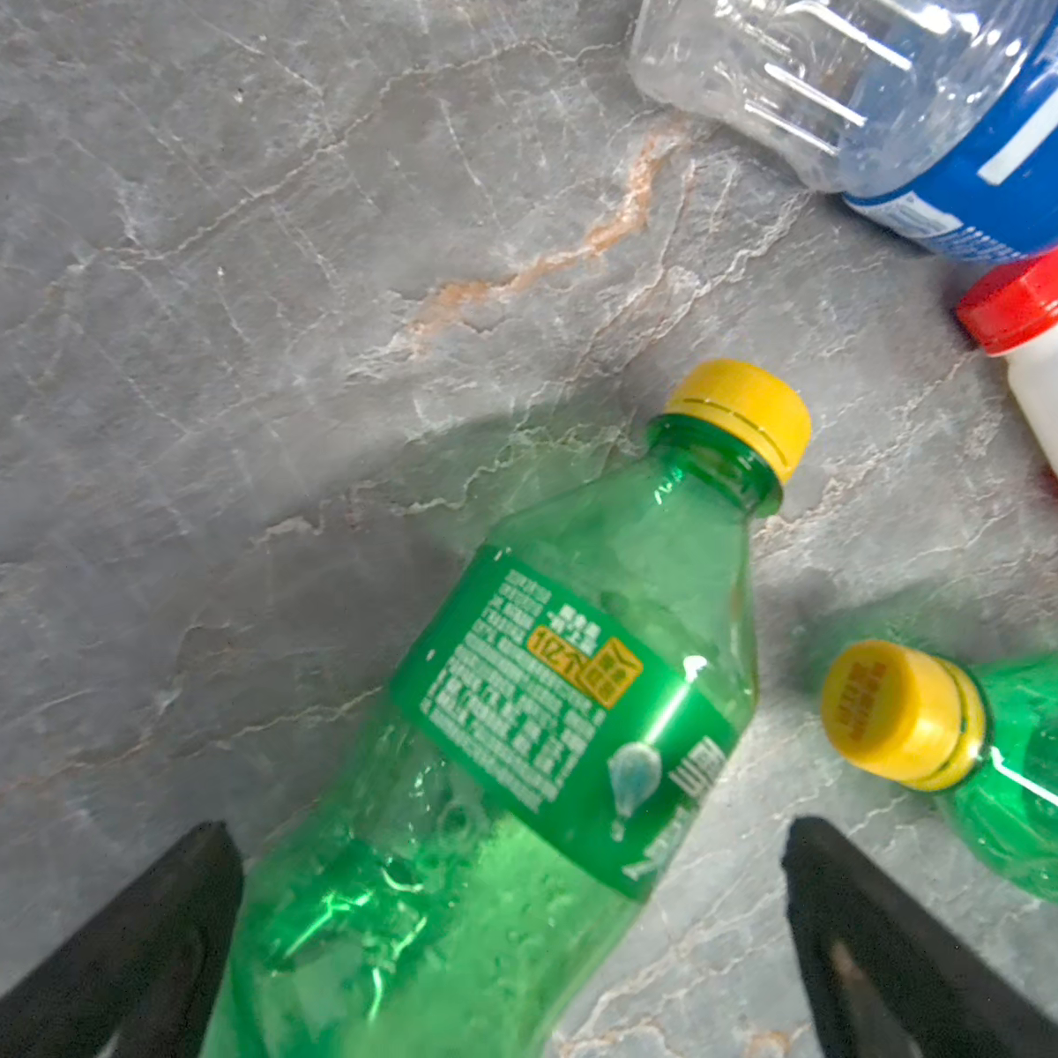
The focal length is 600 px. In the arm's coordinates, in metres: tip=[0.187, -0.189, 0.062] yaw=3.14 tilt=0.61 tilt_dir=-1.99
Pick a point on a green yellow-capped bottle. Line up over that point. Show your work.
Green yellow-capped bottle: pixel (557, 716)
Going straight down, the gripper lands at: (494, 865)
Offset right in the picture: about 0.008 m
Offset up in the picture: about 0.023 m
Picture right, in the arm's axes = (cos(yaw), sin(yaw)) = (cos(3.14), sin(3.14)) = (-1.000, 0.002)
Picture up, in the arm's axes = (-sin(yaw), cos(yaw)) = (-0.002, -1.000)
Move = offset right * picture right + offset up * picture up = 0.008 * (-1.000, 0.002) + 0.023 * (-0.002, -1.000) = (-0.008, -0.023) m
New position = tip + move = (0.187, -0.189) + (-0.008, -0.023) = (0.179, -0.212) m
Length of the move = sqrt((-0.008)^2 + (-0.023)^2) = 0.024 m
Lined up before the move (within 0.02 m)? 0.024 >= 0.02, so no
